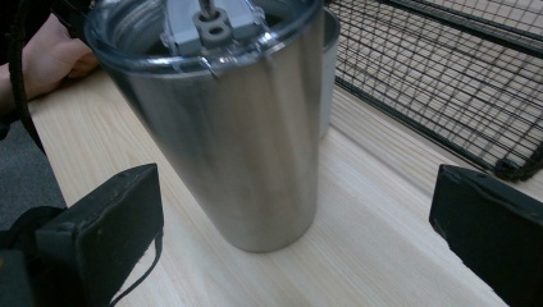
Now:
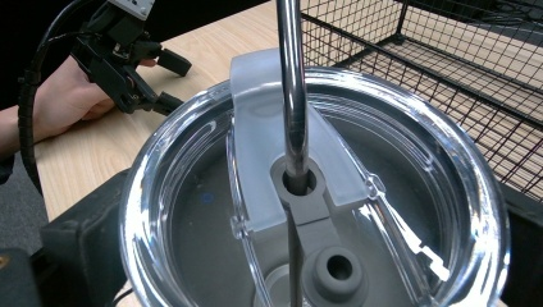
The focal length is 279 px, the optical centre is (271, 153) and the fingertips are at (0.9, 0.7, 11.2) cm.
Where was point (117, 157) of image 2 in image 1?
[104, 106]
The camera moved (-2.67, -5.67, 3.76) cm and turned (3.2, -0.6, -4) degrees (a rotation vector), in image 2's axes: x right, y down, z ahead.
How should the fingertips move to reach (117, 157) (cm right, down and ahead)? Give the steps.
In image 1: (104, 106)
Lens distortion: small
Corrected for the turn = (104, 106) rotated by (-3.2, 0.6, 4) degrees = (112, 111)
Parallax in y = 111 - 157 = -46 px
Pixels from centre = 111 - 153 = -42 px
Depth = (focal length * move down - pixels from centre * move ahead) / parallax = (279 * (-5.67) - (-42) * 3.76) / (-46) = (-1581.93 - (-157.92)) / (-46) = -1424.01 / (-46) = 31.0 cm
Right of the camera = (x - centre x) * depth / focal length = (117 - 271) * 31.0 / 279 = -17.1 cm
Down from the camera = (y - centre y) * depth / focal length = (157 - 153) * 31.0 / 279 = 0.4 cm
From the fingertips = (right, down, depth) - fingertips = (-17.1, 0.4, 31.0) - (0.9, 0.7, 11.2) = (-18.0, -0.3, 19.8) cm
Between the fingers? no
